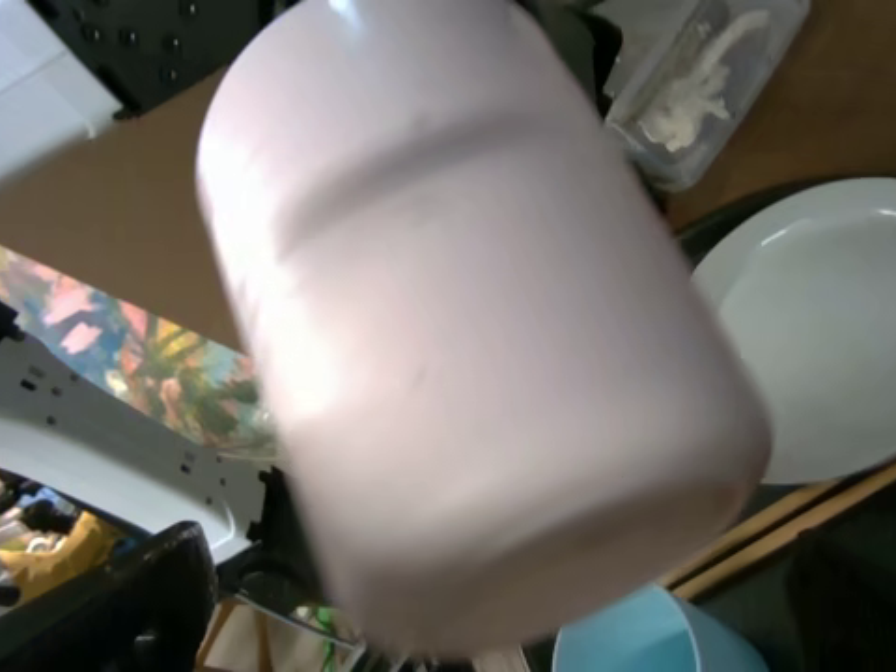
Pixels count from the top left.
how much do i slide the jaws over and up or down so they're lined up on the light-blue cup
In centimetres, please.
7.8 centimeters to the right and 20.1 centimeters down.
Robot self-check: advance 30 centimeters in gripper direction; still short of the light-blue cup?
No.
